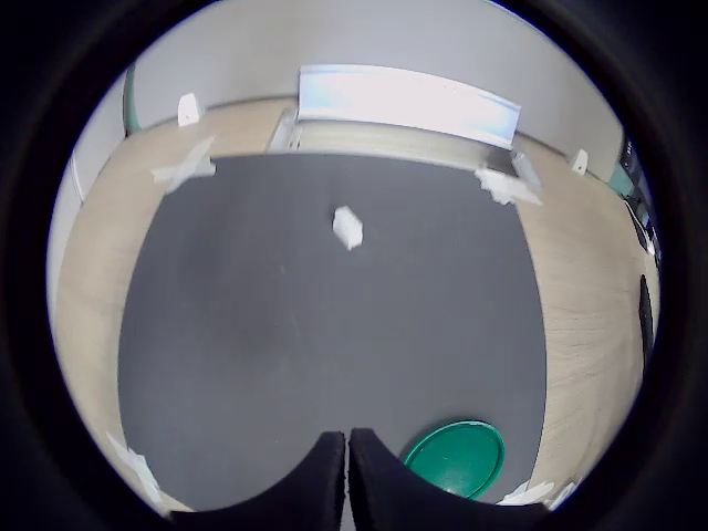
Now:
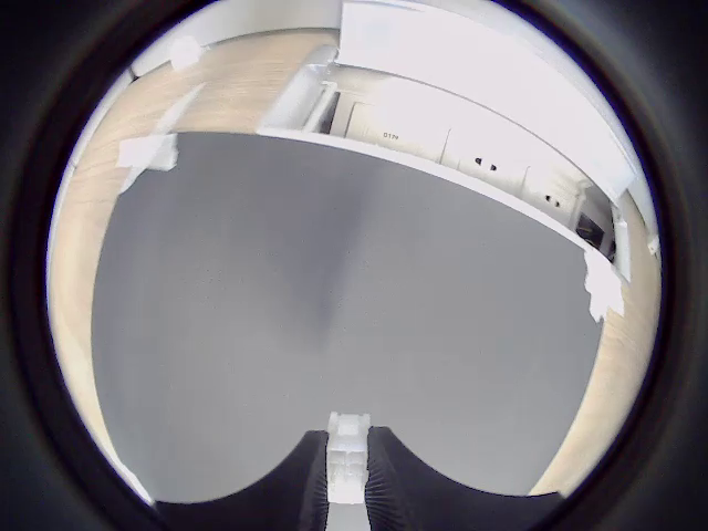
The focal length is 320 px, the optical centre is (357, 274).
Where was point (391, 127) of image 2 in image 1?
hidden
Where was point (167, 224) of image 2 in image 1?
[218, 198]
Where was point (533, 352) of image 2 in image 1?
[455, 221]
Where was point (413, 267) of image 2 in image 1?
[364, 190]
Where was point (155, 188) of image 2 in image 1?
[202, 185]
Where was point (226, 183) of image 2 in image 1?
[255, 174]
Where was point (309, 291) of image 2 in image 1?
[314, 207]
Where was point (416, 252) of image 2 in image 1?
[364, 184]
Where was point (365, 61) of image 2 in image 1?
[315, 113]
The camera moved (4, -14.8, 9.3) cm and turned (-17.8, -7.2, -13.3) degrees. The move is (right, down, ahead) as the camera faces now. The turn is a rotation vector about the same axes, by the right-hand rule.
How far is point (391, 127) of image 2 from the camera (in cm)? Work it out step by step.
In image 1: hidden, so can't triangulate
Depth by eye ≈ 25.5 cm
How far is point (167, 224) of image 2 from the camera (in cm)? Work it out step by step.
In image 1: (218, 198)
Lens distortion: too large to triangulate
Depth by eye ≈ 14.8 cm
